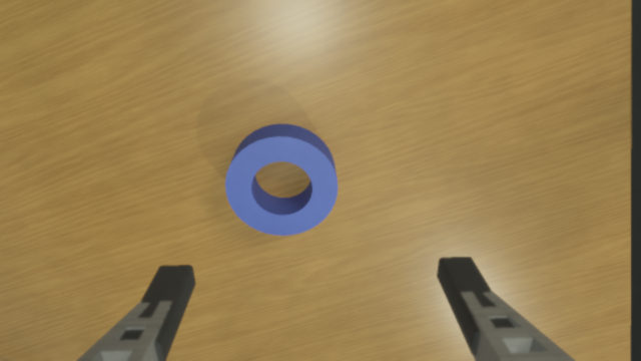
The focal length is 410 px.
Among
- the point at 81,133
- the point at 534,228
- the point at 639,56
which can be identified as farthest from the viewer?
the point at 639,56

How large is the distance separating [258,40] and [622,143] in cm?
20.8

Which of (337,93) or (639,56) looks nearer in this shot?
(337,93)

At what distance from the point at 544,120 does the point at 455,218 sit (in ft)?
0.240

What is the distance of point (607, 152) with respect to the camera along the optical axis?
233mm

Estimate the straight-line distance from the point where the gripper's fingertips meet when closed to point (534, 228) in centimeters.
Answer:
19.0

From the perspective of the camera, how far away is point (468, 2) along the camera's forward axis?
7.63 inches

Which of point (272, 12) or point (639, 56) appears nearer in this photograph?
point (272, 12)

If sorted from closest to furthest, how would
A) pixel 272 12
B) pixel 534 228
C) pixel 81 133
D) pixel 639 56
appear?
pixel 272 12 → pixel 81 133 → pixel 534 228 → pixel 639 56

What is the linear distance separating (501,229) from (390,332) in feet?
0.352

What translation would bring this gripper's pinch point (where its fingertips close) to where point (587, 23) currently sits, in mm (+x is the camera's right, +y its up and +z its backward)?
(132, 104, -79)

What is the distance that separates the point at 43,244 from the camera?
247mm

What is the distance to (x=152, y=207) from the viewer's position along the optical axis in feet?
0.782

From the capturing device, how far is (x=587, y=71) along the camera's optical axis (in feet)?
0.693

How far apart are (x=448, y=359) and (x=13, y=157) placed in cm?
31.3

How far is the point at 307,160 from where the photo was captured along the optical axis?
0.681 ft

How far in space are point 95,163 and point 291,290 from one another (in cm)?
14.1

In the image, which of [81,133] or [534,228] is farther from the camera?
[534,228]

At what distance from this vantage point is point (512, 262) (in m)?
0.267

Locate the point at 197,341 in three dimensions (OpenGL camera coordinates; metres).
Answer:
(-0.087, -0.114, -0.289)

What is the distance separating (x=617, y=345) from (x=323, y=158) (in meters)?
0.278

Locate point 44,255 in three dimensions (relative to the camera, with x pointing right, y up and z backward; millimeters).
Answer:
(-169, -46, -251)

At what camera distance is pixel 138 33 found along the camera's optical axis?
0.195 meters

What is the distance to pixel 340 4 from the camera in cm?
19.2

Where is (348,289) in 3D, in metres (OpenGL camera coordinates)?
(0.018, -0.072, -0.272)

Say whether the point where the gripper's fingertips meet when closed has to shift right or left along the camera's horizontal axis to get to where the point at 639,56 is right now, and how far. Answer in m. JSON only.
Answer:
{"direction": "right", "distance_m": 0.796}
